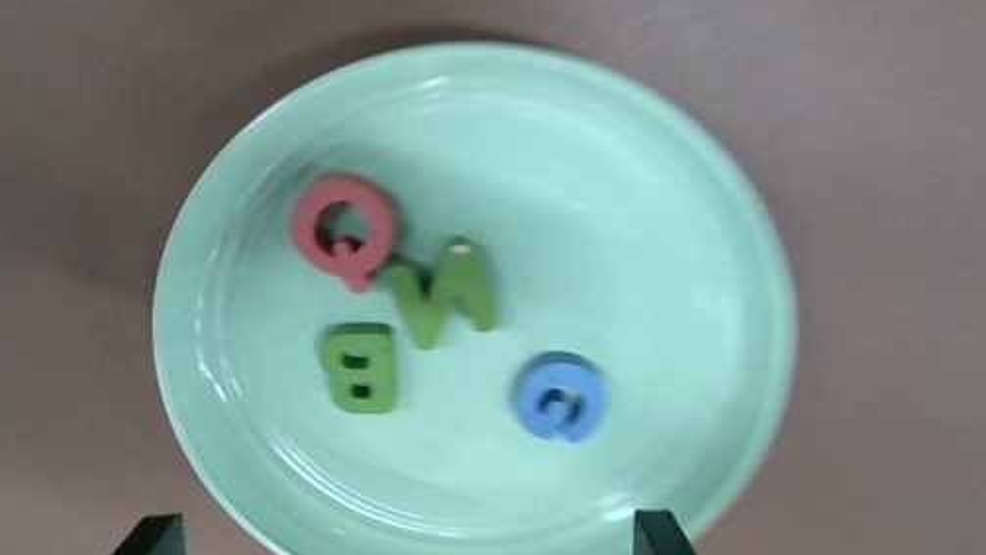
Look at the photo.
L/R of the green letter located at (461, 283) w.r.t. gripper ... right
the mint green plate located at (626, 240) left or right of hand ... right
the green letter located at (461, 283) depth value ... 24.6 centimeters
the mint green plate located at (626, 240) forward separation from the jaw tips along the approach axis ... 8.7 centimeters
